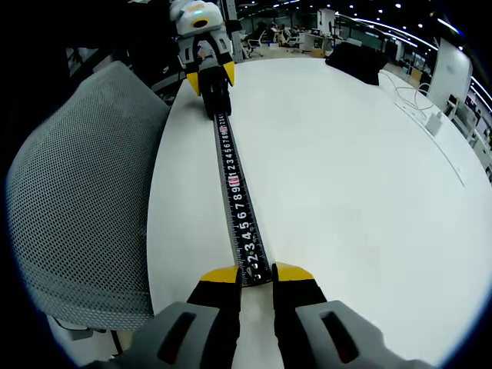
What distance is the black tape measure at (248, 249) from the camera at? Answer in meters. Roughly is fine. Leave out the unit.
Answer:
0.13
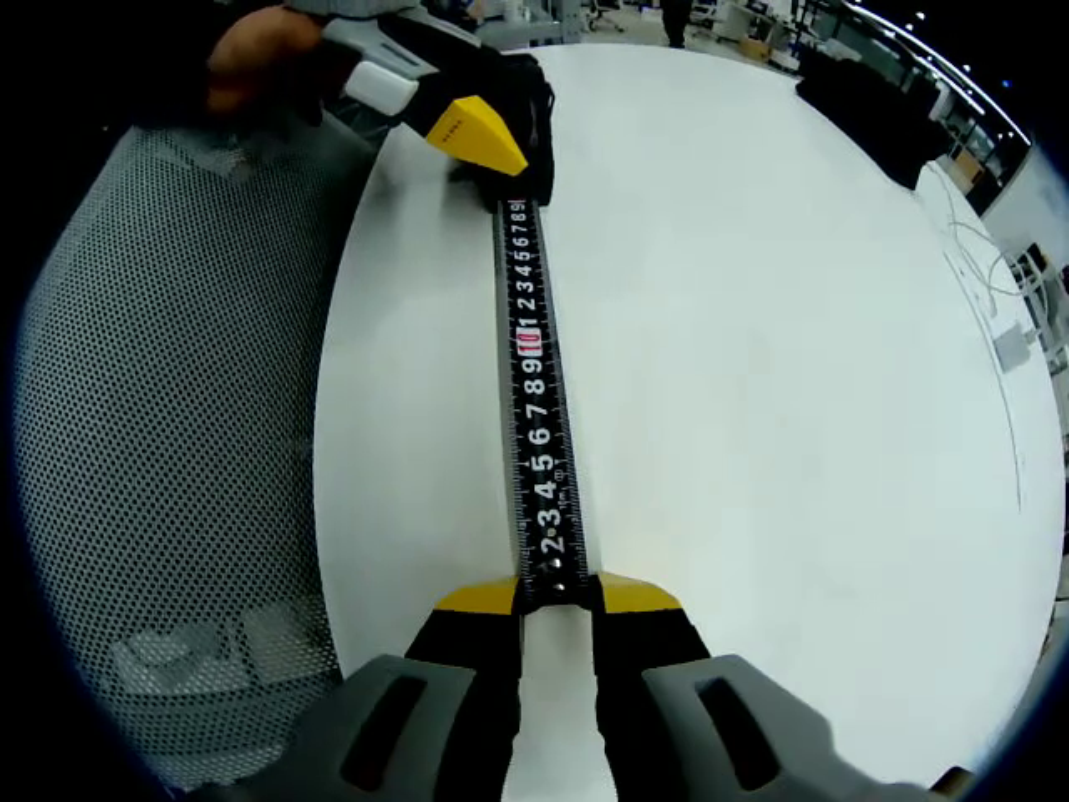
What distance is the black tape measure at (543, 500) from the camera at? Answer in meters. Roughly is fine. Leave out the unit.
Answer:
0.12
